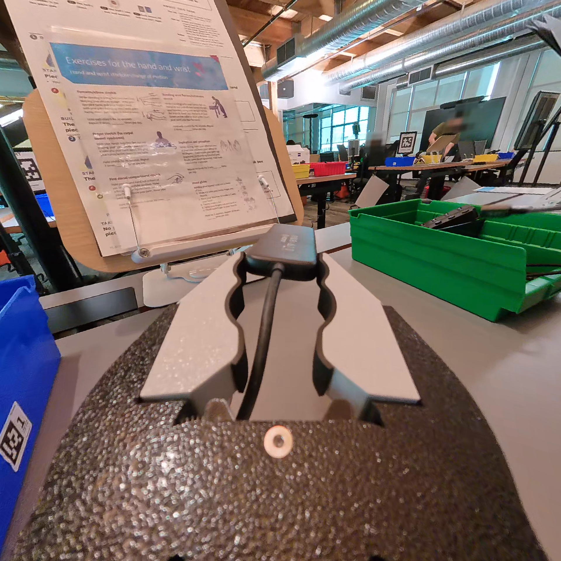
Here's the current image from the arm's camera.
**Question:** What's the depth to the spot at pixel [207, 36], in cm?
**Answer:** 38.3 cm

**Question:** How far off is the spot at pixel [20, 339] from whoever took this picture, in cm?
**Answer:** 20.2 cm

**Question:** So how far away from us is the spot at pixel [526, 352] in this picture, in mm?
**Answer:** 254 mm

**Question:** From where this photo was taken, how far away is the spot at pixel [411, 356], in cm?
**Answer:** 7.3 cm

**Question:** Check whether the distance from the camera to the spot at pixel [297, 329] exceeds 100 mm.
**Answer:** yes

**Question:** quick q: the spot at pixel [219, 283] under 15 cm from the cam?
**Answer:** yes

